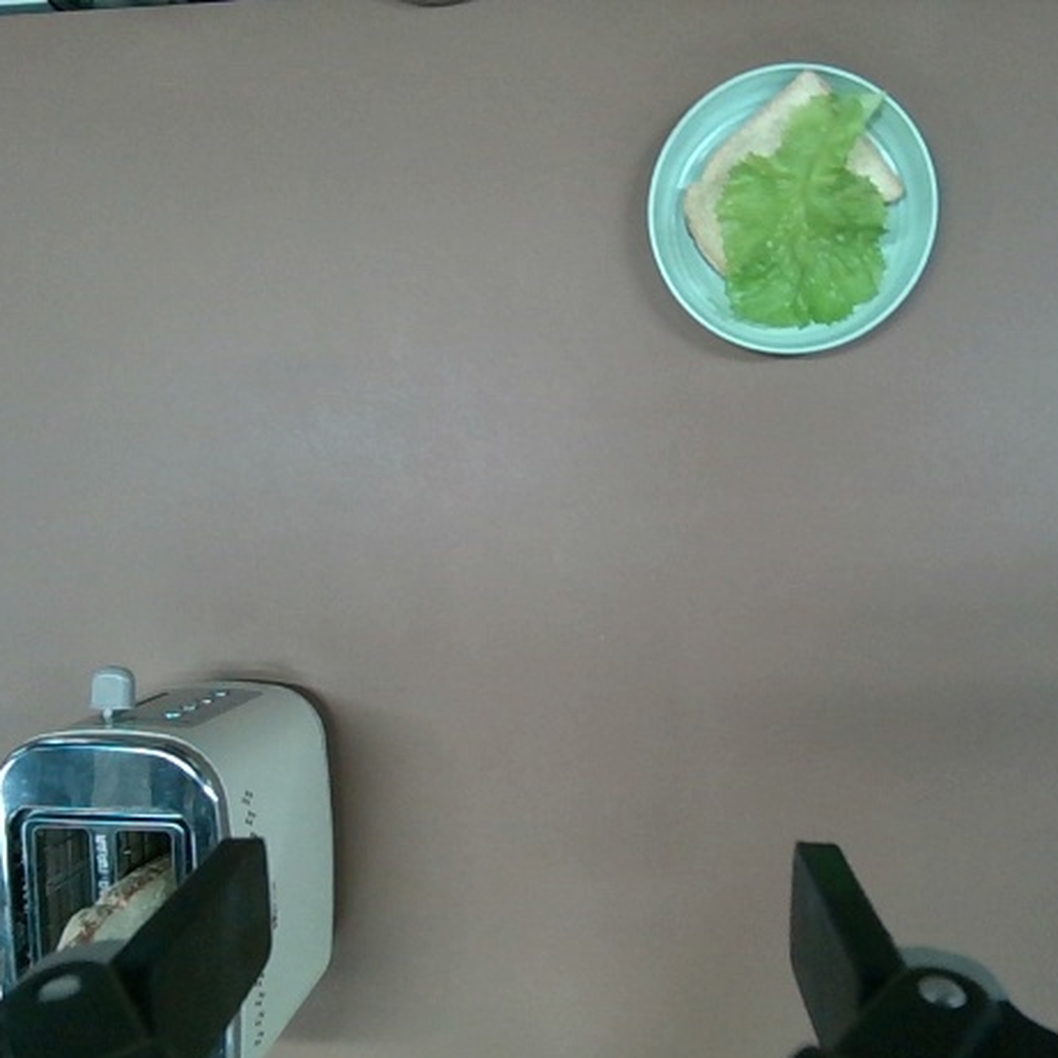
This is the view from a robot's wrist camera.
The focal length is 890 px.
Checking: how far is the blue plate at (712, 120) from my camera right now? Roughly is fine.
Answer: 25 inches
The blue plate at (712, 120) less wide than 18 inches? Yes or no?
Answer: yes
